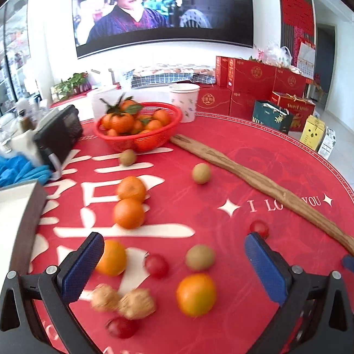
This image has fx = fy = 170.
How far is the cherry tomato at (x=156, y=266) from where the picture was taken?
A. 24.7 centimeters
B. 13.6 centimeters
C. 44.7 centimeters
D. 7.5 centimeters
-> B. 13.6 centimeters
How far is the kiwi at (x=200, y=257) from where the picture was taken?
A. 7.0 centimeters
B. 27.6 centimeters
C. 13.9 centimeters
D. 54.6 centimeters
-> C. 13.9 centimeters
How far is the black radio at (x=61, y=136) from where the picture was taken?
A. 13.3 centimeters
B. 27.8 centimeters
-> B. 27.8 centimeters
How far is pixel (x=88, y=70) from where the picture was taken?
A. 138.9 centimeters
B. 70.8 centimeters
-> A. 138.9 centimeters
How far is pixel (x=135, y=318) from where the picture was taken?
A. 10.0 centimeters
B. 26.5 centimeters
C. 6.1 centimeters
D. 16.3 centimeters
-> A. 10.0 centimeters
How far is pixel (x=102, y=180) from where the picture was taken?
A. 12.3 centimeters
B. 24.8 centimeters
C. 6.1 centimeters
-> B. 24.8 centimeters
